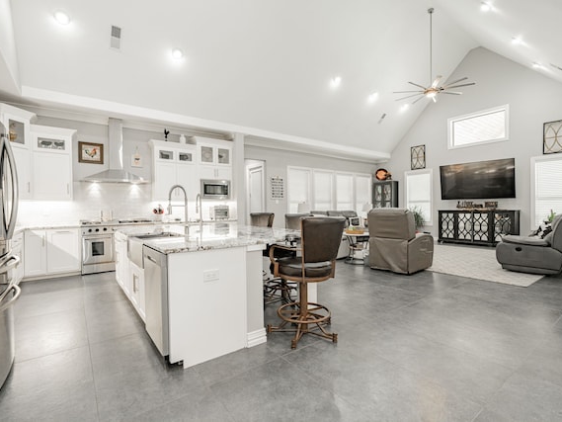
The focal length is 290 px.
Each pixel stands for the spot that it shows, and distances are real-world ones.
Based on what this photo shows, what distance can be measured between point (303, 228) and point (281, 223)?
5977mm

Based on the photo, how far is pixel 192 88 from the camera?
568 centimetres

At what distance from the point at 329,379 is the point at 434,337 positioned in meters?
1.16

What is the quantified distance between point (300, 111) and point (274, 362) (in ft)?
20.5

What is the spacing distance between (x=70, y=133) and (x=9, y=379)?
14.5ft

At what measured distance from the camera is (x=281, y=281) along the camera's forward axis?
389 cm

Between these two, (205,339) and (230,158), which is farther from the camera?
(230,158)

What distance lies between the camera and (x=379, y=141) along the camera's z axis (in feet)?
31.7

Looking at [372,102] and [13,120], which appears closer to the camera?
[13,120]

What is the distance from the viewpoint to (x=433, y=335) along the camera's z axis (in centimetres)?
251

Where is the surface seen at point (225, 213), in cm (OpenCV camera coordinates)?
(-128, 7, 680)

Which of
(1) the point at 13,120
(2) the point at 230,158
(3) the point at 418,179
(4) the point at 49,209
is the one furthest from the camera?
(3) the point at 418,179

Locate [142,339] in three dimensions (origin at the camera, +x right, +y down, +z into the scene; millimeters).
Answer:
(-1242, 1158, 2645)

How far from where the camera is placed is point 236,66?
18.4ft

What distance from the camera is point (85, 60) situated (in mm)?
4623

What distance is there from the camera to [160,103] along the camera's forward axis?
571cm

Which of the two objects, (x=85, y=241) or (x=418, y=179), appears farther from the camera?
(x=418, y=179)

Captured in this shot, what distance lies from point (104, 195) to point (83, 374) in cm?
456

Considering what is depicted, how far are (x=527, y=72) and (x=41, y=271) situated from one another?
1164 cm

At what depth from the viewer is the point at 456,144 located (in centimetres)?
875

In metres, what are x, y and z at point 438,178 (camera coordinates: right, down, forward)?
(5.09, -1.06, 9.14)

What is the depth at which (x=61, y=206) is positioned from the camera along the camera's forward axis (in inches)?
215

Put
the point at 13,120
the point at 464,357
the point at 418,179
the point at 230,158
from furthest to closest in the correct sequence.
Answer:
the point at 418,179 → the point at 230,158 → the point at 13,120 → the point at 464,357
